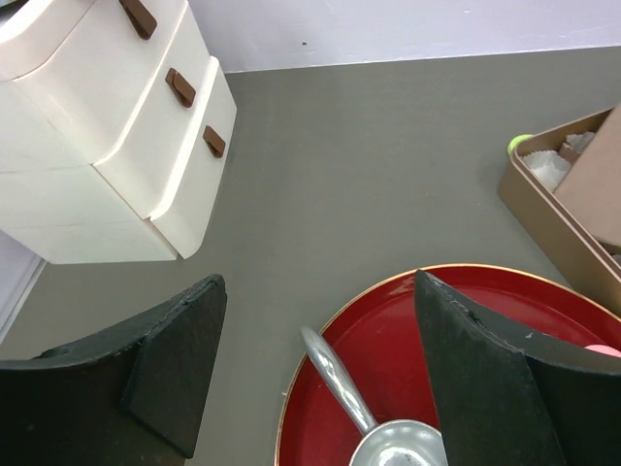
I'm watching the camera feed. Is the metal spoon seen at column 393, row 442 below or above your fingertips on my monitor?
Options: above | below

below

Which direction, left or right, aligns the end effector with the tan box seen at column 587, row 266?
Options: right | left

right

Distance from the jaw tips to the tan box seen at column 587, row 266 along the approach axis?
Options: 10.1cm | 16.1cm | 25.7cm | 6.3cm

10.1cm

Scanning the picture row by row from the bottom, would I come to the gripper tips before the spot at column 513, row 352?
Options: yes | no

no

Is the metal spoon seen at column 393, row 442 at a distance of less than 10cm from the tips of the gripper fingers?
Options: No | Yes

No

